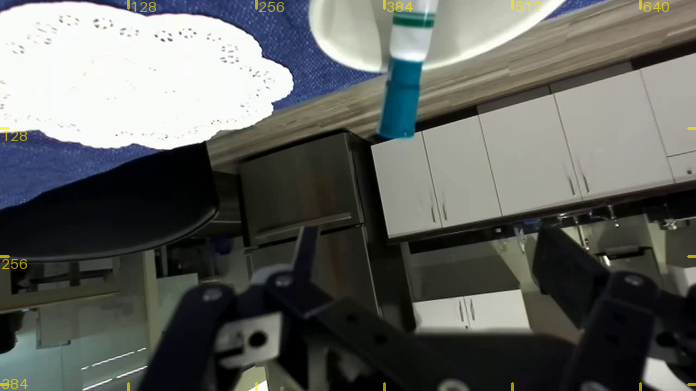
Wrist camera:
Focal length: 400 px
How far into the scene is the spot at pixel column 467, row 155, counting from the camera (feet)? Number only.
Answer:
10.1
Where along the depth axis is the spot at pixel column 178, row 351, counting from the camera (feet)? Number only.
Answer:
0.3
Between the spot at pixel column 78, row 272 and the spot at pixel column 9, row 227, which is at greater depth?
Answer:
spot at pixel column 78, row 272
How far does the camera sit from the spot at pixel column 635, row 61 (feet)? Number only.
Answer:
8.6
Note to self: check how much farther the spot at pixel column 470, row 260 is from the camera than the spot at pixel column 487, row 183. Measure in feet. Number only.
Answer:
2.4
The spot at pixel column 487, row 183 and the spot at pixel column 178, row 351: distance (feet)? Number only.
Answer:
10.1
